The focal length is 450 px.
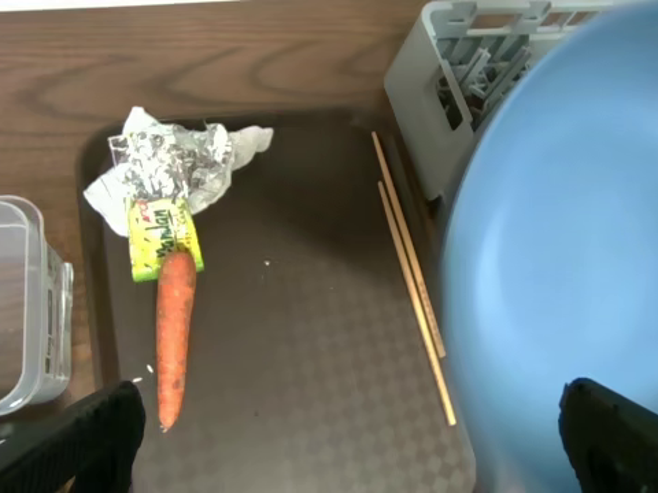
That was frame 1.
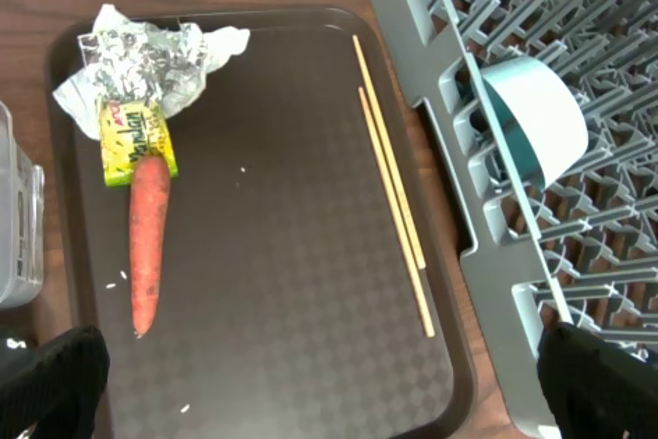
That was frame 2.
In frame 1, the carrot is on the left.
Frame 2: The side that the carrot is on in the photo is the left.
